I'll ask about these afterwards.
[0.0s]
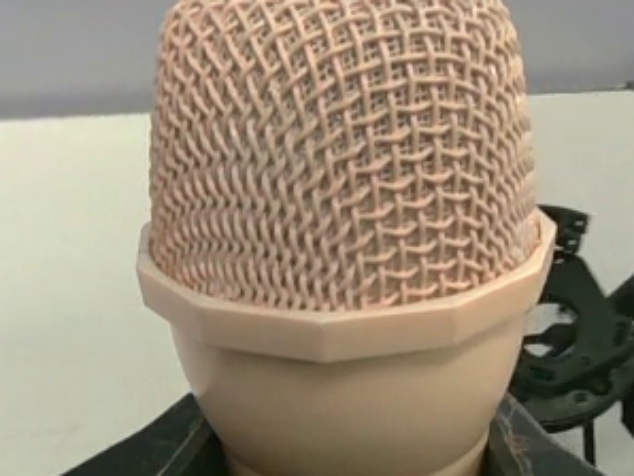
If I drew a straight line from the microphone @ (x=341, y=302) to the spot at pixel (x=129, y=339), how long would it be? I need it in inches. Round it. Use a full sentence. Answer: Measured in 3D, the distance from the microphone @ (x=341, y=302) to the spot at pixel (x=129, y=339) is 19in.
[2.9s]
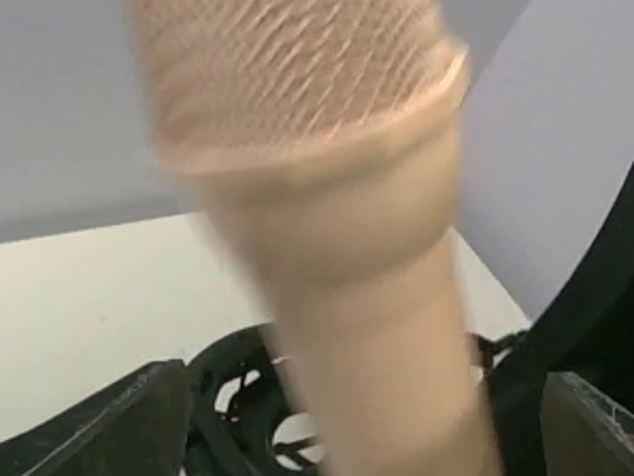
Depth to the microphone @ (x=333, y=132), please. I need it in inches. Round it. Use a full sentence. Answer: From where the picture was taken, the microphone @ (x=333, y=132) is about 4in away.
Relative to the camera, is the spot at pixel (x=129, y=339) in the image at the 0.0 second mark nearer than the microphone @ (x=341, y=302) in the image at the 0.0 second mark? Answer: nope
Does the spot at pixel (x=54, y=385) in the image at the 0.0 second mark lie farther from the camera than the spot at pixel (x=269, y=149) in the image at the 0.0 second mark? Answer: yep
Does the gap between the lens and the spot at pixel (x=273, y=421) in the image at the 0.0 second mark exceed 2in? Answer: yep
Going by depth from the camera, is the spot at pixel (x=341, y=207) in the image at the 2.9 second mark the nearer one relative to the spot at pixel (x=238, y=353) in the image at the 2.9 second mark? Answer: yep
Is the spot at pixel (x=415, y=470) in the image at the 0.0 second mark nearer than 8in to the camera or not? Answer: yep
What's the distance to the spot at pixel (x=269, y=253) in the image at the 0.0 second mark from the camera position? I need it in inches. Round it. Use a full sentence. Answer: From where the picture was taken, the spot at pixel (x=269, y=253) in the image at the 0.0 second mark is about 3in away.
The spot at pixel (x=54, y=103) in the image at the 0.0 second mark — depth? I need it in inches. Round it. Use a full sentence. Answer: Seen from the camera, the spot at pixel (x=54, y=103) in the image at the 0.0 second mark lies at a depth of 25in.
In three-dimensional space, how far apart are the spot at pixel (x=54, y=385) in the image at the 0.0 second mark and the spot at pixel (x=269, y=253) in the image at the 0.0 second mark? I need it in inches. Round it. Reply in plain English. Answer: Straight-line distance, the spot at pixel (x=54, y=385) in the image at the 0.0 second mark to the spot at pixel (x=269, y=253) in the image at the 0.0 second mark: 18in.
